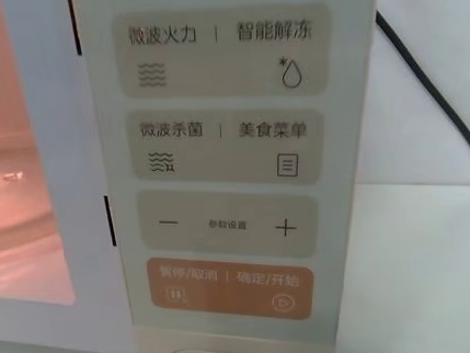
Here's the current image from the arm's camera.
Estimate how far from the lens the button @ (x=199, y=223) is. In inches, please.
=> Roughly 5.6 inches.
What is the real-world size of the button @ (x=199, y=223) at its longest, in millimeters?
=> Roughly 58 millimeters.
